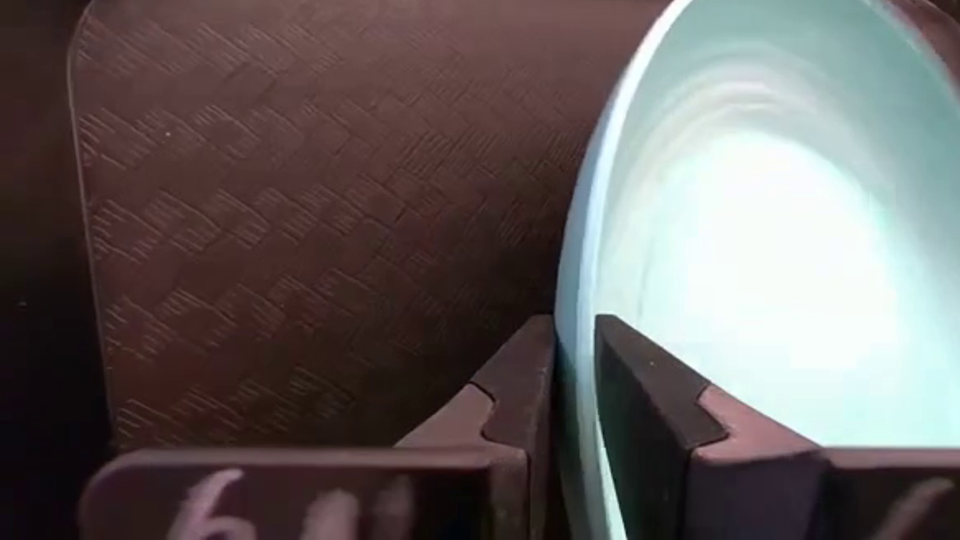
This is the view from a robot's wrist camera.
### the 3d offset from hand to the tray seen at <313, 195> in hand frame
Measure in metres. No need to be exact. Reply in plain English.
Go 0.07 m left, 0.02 m up and 0.04 m forward.

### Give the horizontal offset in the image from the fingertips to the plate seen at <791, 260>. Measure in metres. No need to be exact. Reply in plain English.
My estimate is 0.08 m right.

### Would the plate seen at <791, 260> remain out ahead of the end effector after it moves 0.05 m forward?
Yep

